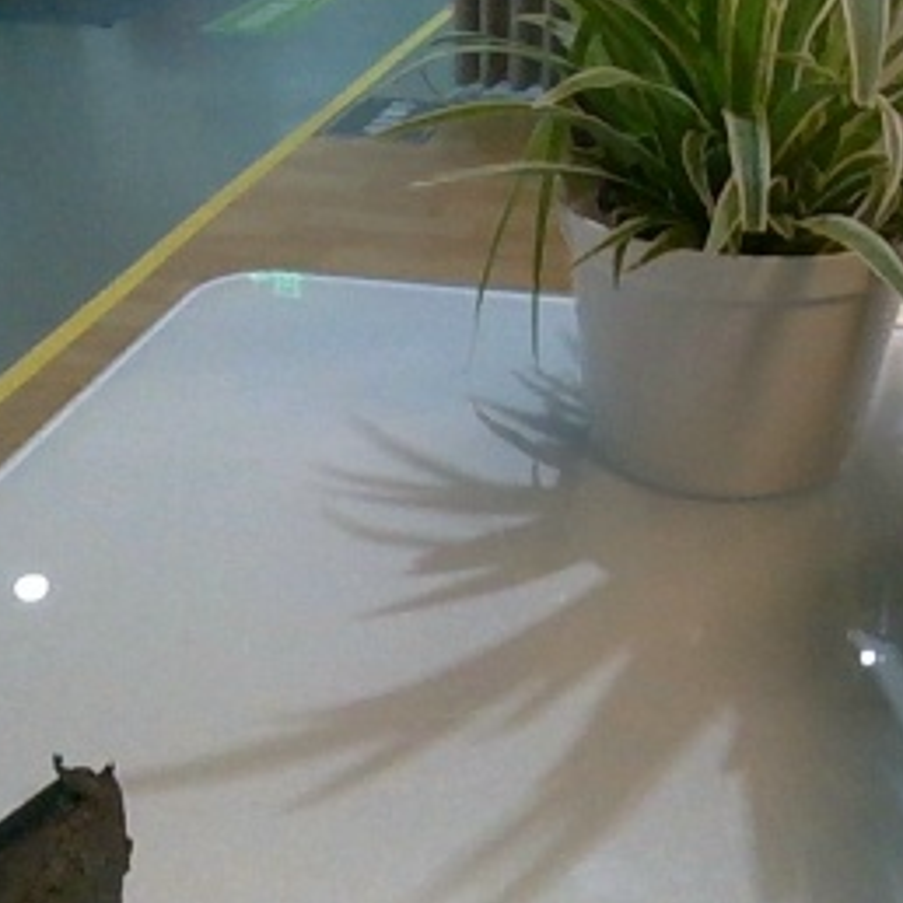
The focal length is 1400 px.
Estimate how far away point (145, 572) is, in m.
0.627
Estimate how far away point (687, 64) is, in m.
0.578
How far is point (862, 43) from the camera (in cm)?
49.0
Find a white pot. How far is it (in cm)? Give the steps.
Position in the image: (726, 365)
Endpoints: (584, 347), (871, 391)
Apparent size = sqrt((871 - 584)^2 + (391 - 347)^2) = 290 px
True size: about 13.8 cm
Depth = focal length * true size / apparent size = 1400 * 13.8 / 290 = 66.6 cm
